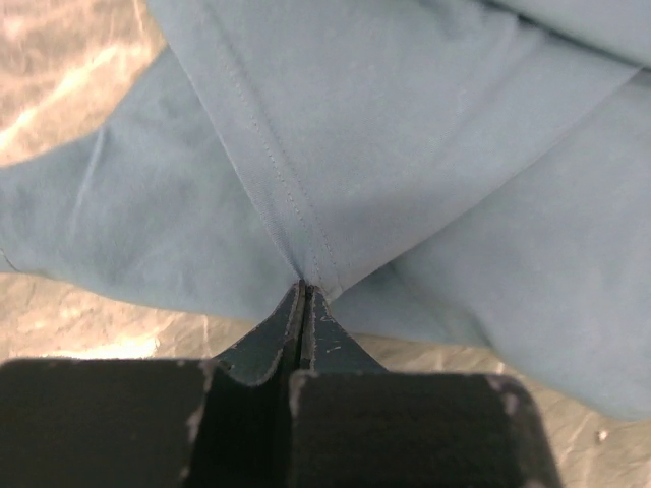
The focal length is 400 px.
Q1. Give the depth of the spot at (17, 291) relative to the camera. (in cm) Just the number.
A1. 15.9

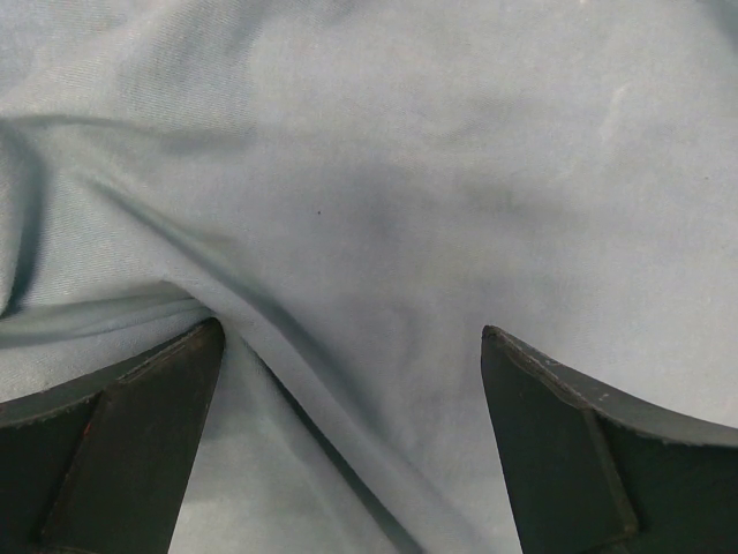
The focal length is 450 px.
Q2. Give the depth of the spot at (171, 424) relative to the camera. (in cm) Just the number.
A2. 11.2

